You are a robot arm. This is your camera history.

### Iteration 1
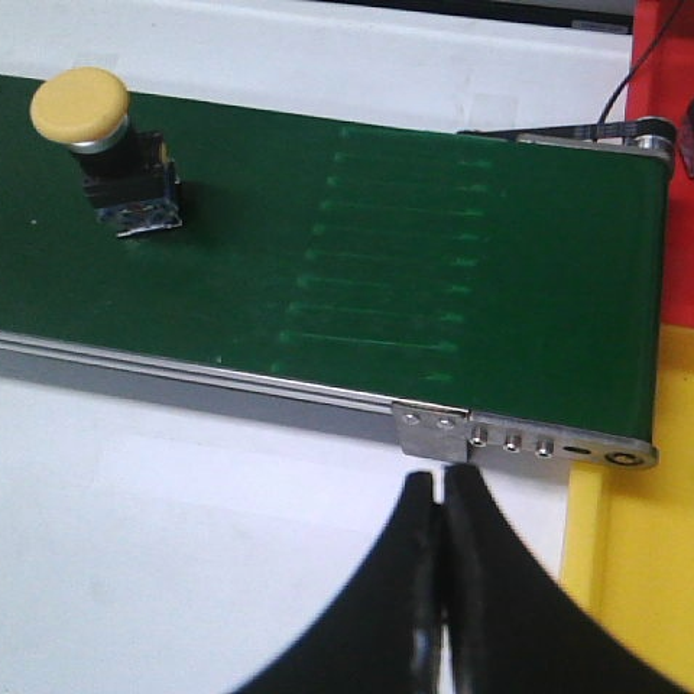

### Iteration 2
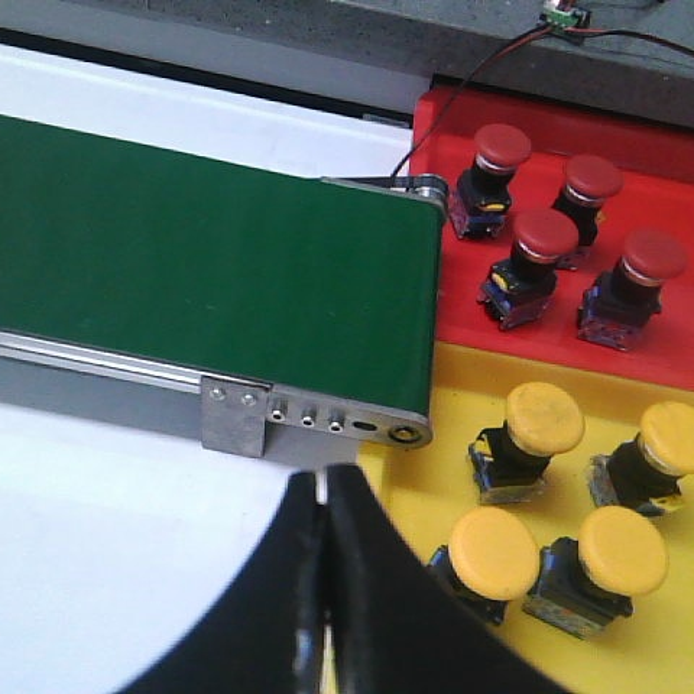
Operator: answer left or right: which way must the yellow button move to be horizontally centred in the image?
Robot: left
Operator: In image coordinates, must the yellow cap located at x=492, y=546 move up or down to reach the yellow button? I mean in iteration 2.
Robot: up
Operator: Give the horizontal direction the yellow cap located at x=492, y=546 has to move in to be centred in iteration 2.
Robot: left
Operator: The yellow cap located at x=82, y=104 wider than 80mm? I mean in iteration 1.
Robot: no
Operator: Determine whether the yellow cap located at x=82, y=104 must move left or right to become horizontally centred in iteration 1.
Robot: right
